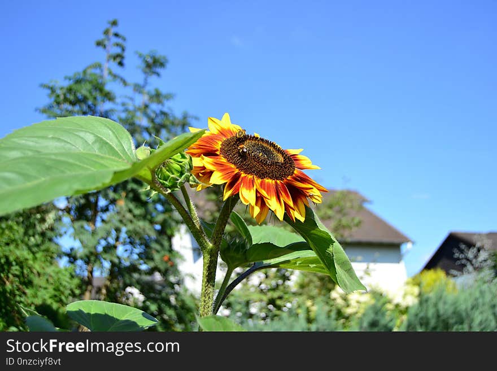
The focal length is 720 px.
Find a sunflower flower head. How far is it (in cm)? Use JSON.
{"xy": [254, 171], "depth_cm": 71.8}
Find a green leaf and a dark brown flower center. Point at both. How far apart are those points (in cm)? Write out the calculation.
Green leaf: at (109, 316), depth ≈ 70.1 cm
Dark brown flower center: at (257, 156), depth ≈ 73.1 cm
Difference across the image ≈ 21.3 cm
Depth difference = 73.1 - 70.1 = 3.0 cm
Total distance = √(difference across the image² + depth difference²) = √(21.3² + 3.0²) = 21.5 cm
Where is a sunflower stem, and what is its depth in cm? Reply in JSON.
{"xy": [213, 258], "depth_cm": 68.0}
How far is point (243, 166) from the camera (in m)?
0.72
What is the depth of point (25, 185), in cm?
51.2
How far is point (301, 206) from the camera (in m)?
0.71
